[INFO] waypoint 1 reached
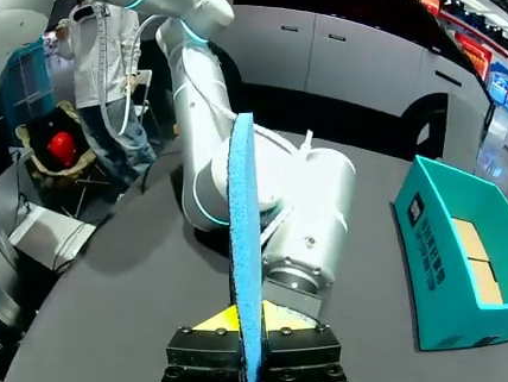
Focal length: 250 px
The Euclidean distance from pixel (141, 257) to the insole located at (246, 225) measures 375 mm.
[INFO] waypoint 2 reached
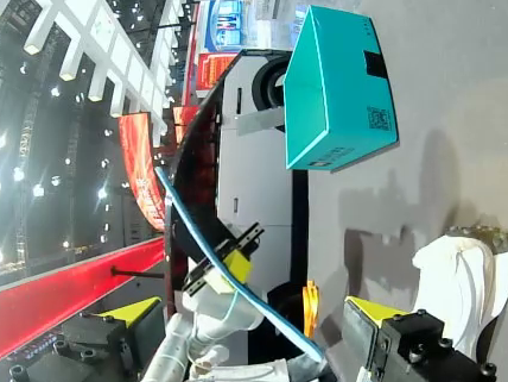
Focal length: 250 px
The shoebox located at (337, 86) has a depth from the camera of 388 mm.
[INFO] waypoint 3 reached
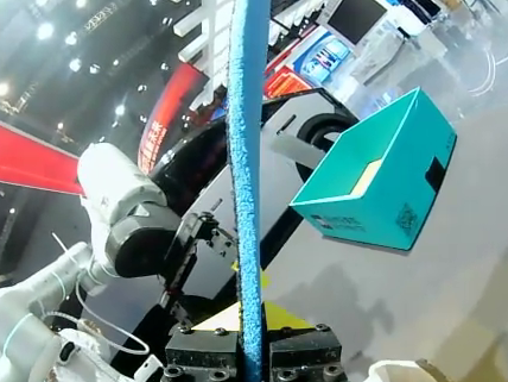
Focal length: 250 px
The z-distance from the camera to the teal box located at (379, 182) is 354 mm.
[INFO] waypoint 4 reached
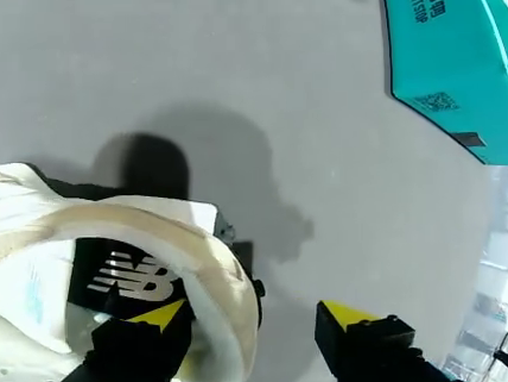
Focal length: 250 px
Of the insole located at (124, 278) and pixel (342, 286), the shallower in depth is the insole located at (124, 278).
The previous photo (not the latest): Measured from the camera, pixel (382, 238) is 404 mm away.
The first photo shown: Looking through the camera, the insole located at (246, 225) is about 87 mm away.
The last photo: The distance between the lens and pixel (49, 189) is 138 mm.
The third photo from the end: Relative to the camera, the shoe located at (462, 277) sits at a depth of 152 mm.
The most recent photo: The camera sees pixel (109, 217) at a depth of 89 mm.
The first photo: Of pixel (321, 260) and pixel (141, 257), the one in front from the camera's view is pixel (321, 260).
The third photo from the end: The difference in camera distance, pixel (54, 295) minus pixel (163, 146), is -3182 mm.
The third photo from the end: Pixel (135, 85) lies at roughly 7266 mm from the camera.
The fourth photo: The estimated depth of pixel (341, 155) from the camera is 213 mm.
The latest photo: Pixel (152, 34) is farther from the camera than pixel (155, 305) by 30 mm.
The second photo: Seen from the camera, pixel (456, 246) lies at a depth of 168 mm.
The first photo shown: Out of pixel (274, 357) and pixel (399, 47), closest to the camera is pixel (274, 357).
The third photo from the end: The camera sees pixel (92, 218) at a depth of 5945 mm.
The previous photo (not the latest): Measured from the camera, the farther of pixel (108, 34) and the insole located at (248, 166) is pixel (108, 34).
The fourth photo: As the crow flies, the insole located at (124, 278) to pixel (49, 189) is 90 mm.
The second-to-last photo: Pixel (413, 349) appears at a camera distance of 219 mm.
